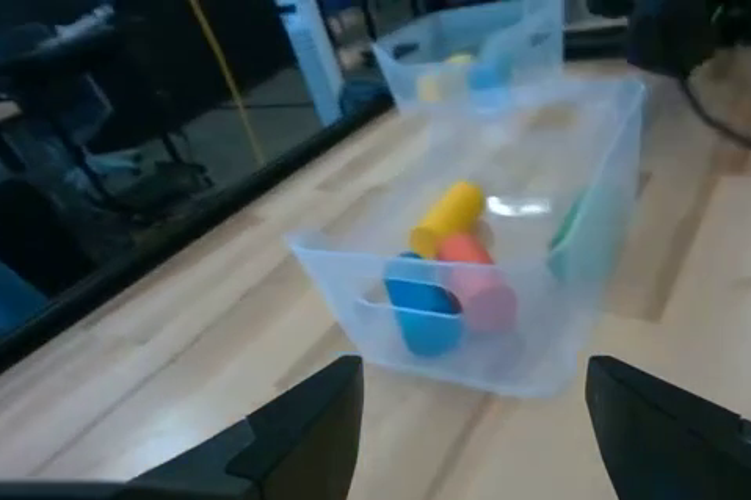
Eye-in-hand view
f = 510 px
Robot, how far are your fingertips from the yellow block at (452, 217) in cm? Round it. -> 23
